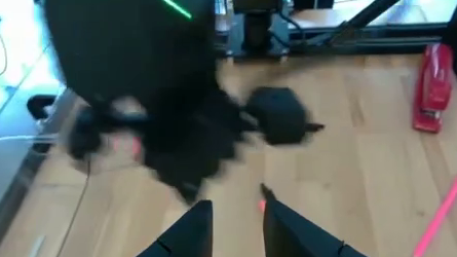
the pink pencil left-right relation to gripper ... Right
